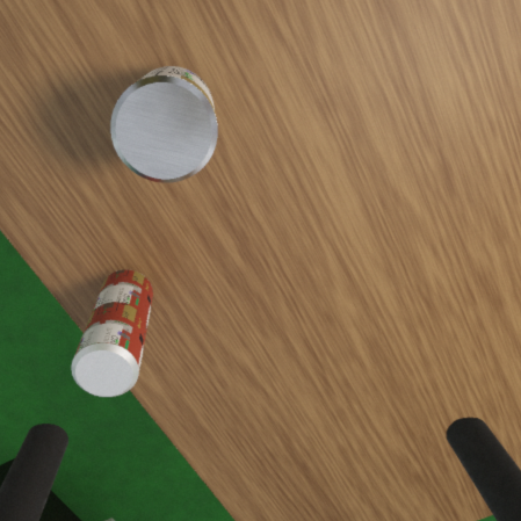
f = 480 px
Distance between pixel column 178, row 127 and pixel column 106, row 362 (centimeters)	19
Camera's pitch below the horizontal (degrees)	63
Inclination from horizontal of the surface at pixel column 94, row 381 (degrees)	0
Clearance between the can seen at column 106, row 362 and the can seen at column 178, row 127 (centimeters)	13
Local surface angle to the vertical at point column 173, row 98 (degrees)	90
